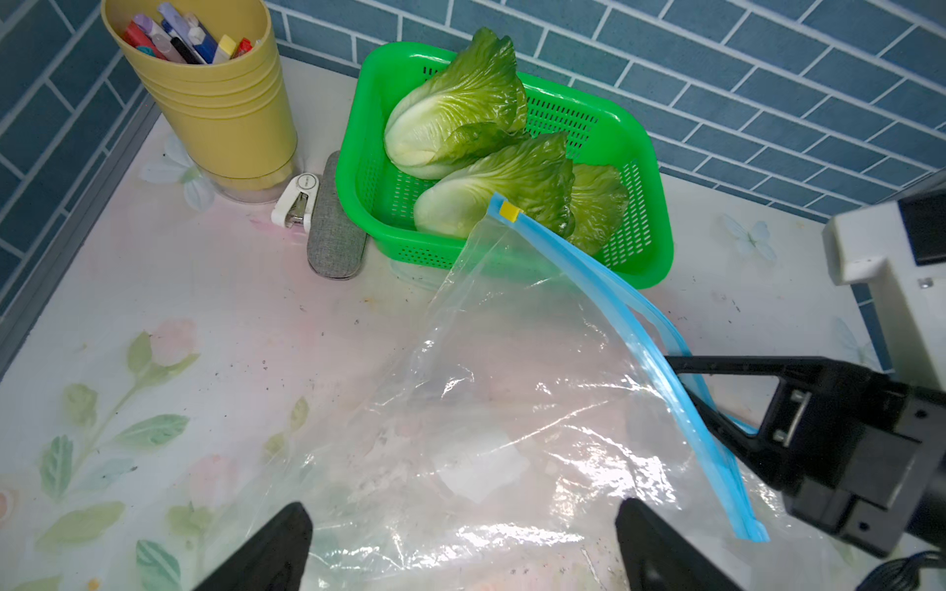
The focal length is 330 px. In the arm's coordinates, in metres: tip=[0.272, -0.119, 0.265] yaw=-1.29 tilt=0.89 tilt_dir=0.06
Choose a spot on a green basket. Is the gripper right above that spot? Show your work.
Green basket: pixel (379, 191)
Going straight down, the gripper lands at: (392, 474)
Error right in the image: about -0.043 m
Error up in the image: about 0.310 m
Image right, in the arm's axes = (cos(yaw), sin(yaw)) = (cos(-1.29), sin(-1.29)) = (0.277, -0.961)
Image up, in the arm's axes = (-sin(yaw), cos(yaw)) = (0.961, 0.277)
Move = error right * image right + error up * image up = -0.043 * (0.277, -0.961) + 0.310 * (0.961, 0.277) = (0.286, 0.127) m
Target = tip + move = (0.272, -0.119) + (0.286, 0.127) = (0.558, 0.008) m
Length of the move = sqrt(0.286^2 + 0.127^2) = 0.313 m
Lined up (within 0.02 m)? 0.313 >= 0.02, so no
